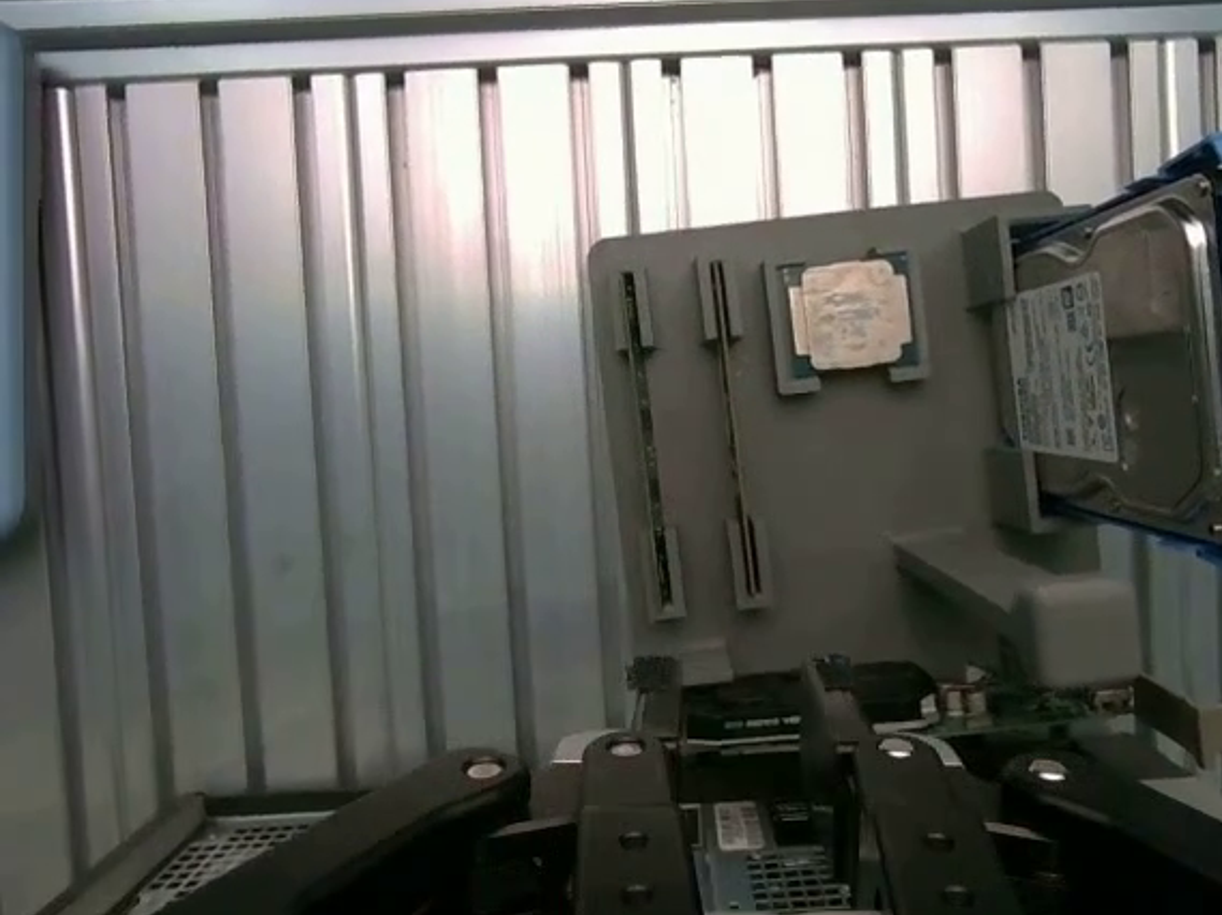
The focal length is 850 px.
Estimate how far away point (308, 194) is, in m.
0.368
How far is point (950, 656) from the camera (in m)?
0.369
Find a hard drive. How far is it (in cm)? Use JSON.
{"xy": [1152, 404], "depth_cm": 24.9}
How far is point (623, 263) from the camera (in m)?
0.363
